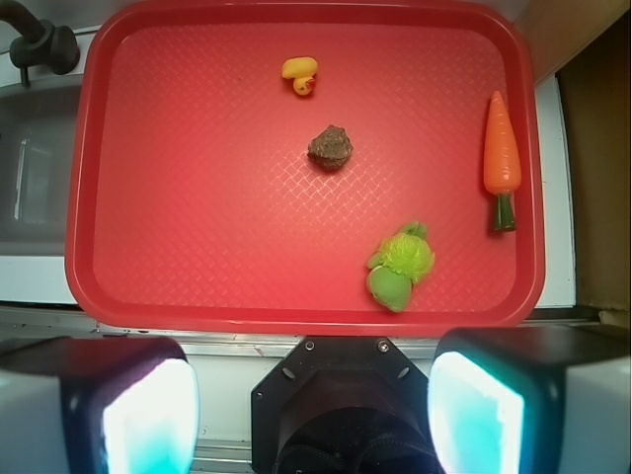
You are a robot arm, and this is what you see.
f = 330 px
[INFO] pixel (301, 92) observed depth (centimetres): 28.0
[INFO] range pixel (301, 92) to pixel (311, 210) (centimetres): 10.4
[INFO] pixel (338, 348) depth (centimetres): 25.6
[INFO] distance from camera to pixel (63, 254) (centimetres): 28.2
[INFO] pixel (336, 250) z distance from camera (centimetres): 27.7
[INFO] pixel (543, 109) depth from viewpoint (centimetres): 28.8
